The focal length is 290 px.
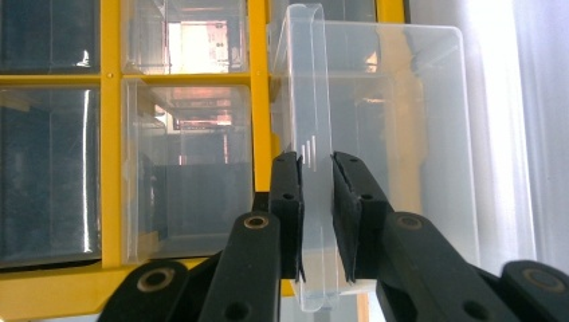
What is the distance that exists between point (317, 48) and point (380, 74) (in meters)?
0.091

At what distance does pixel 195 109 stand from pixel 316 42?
12.9 centimetres

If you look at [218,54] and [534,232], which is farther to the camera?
[218,54]

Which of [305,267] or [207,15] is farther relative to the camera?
[207,15]

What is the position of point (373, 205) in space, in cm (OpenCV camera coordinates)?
(2.2, 1.1, 7.2)

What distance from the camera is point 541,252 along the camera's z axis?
12.3 centimetres

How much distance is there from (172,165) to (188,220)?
39 mm

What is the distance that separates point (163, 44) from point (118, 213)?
118 millimetres

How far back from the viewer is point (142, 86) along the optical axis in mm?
191

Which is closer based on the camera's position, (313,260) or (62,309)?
(313,260)

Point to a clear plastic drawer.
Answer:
[389, 146]

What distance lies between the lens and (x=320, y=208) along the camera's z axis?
0.295 feet

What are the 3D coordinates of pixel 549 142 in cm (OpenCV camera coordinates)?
(10.9, -0.7, 11.8)

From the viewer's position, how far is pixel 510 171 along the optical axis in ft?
0.445

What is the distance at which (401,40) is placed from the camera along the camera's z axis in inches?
4.86

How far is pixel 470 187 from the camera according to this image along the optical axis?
0.147 meters

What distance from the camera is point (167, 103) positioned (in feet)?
0.655

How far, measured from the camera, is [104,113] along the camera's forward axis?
183mm
